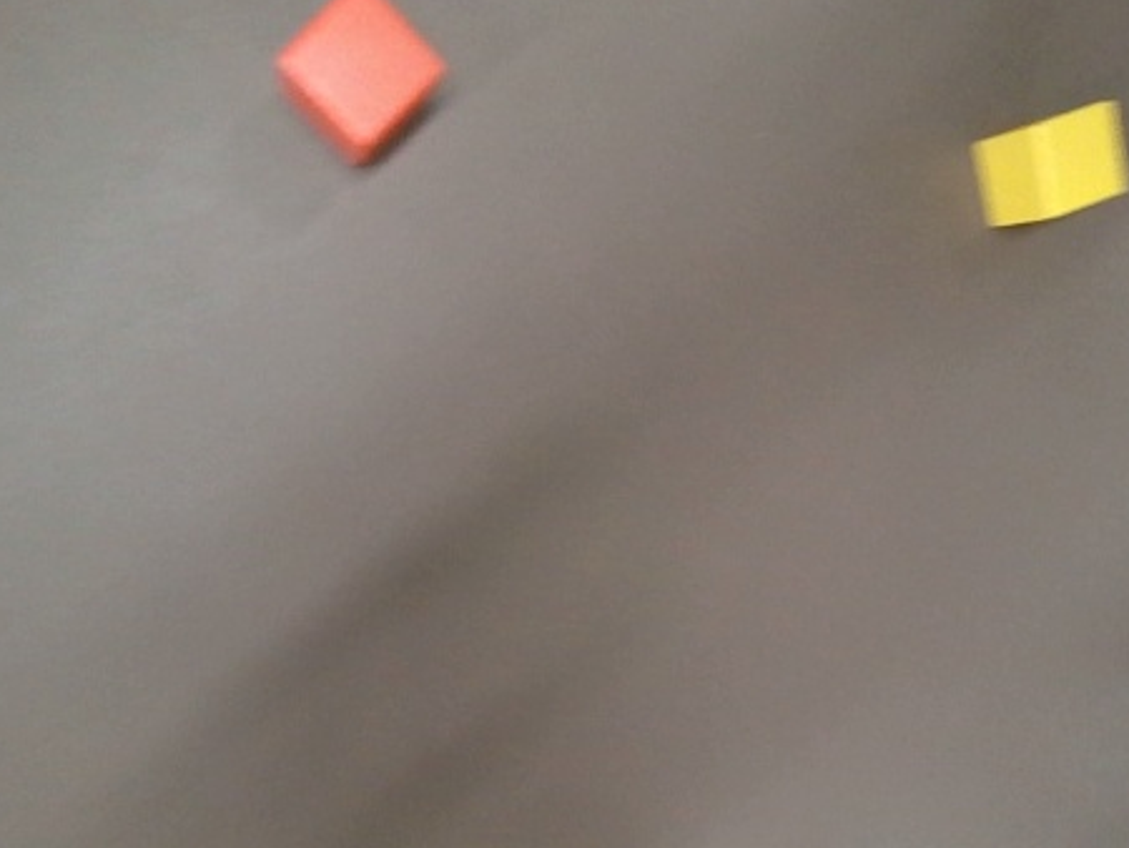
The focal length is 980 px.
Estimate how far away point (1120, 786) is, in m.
0.671
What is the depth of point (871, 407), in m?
0.563
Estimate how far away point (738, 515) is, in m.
0.553
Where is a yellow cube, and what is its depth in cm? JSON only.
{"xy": [1047, 169], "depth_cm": 52.1}
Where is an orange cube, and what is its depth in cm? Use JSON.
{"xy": [357, 68], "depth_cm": 41.7}
